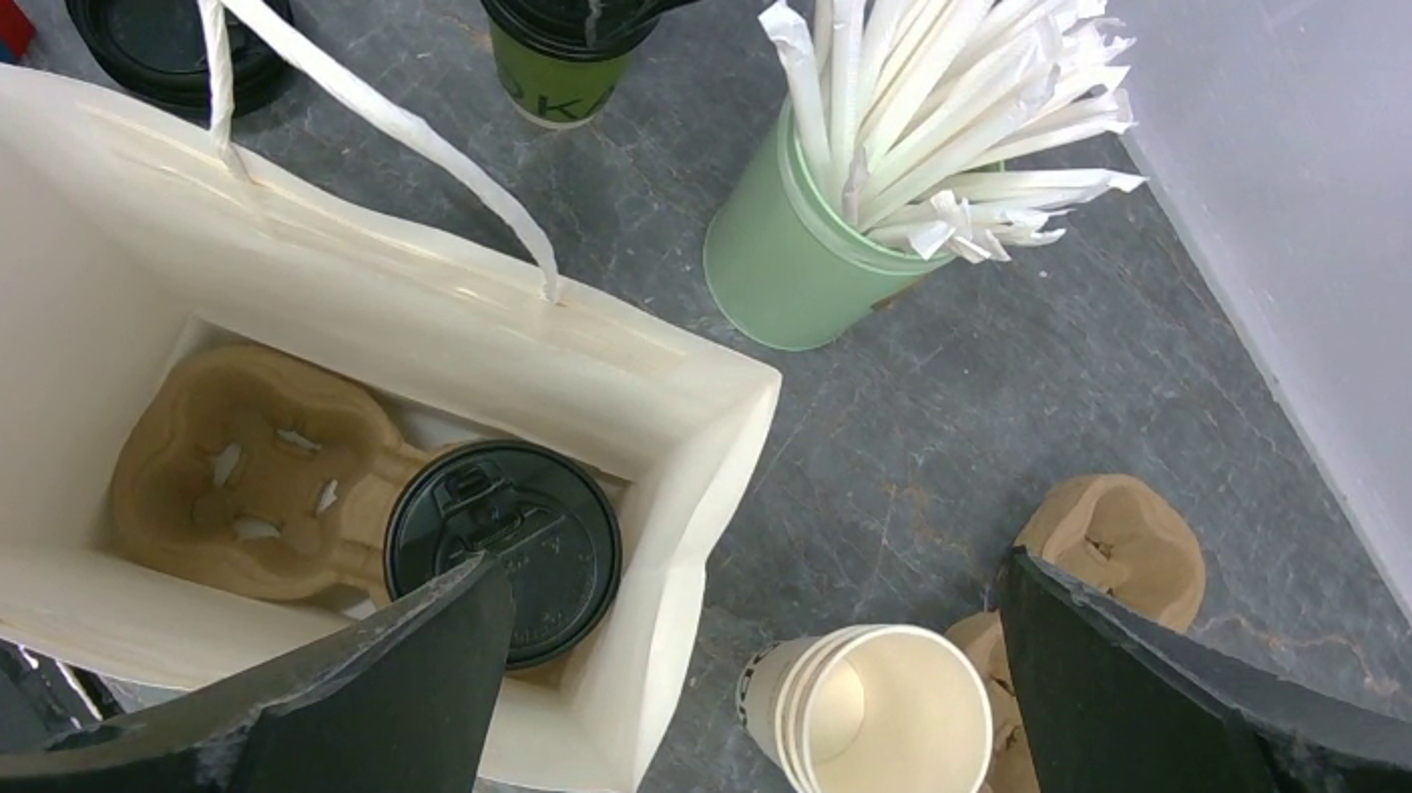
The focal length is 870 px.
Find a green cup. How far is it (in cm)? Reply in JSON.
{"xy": [800, 274], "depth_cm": 42.6}
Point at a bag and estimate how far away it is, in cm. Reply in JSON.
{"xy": [125, 247], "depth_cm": 29.8}
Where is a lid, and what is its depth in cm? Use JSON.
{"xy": [503, 498], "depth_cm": 33.1}
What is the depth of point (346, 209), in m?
0.212
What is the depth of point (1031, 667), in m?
0.134
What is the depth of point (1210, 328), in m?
0.638
